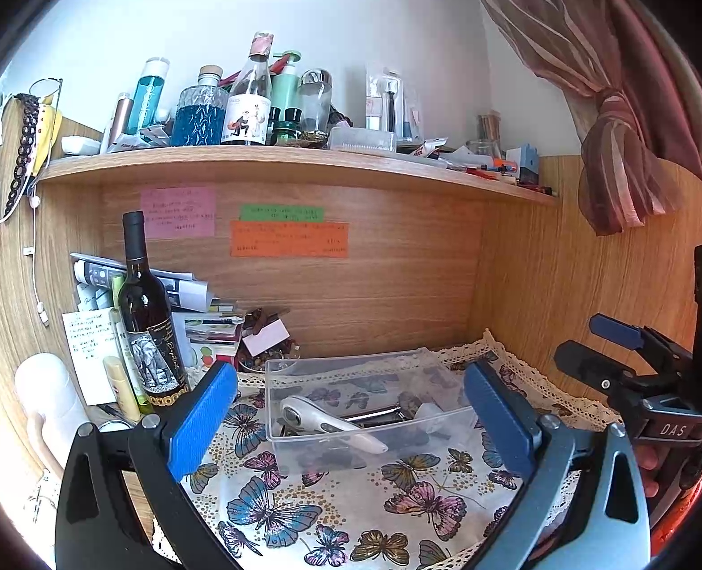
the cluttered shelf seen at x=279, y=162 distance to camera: 235 mm
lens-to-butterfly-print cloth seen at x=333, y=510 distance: 214 mm
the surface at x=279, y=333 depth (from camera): 425 mm
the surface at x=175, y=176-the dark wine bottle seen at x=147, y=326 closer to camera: the dark wine bottle seen at x=147, y=326
